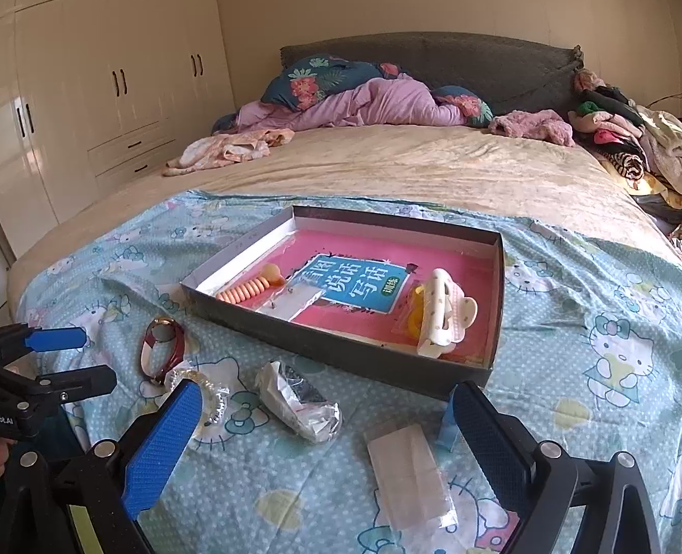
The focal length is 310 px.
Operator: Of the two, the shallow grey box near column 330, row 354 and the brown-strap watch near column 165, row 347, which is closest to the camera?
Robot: shallow grey box
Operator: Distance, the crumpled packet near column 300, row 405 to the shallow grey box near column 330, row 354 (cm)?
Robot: 5.1
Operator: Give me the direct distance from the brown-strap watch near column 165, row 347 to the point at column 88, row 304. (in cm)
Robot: 21.1
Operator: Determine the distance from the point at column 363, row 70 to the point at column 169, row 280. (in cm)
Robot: 157.4
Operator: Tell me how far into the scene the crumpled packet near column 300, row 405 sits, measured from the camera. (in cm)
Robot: 20.3
